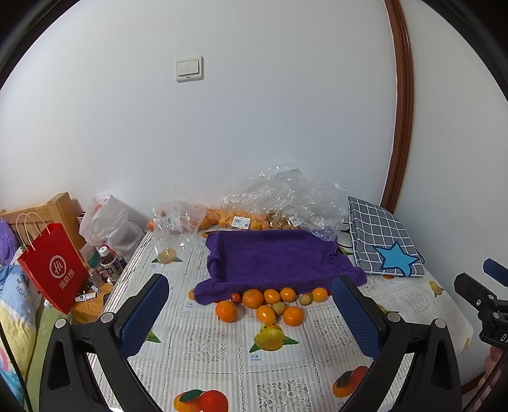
Which one is farther, camera-wise: the purple towel at x=270, y=260 or the desk at x=222, y=349?
The purple towel.
For the orange at x=254, y=299, is its width over 32 mm? True or false?
True.
please estimate depth for the orange at x=254, y=299
Answer in millimetres. Roughly is fine.
358 mm.
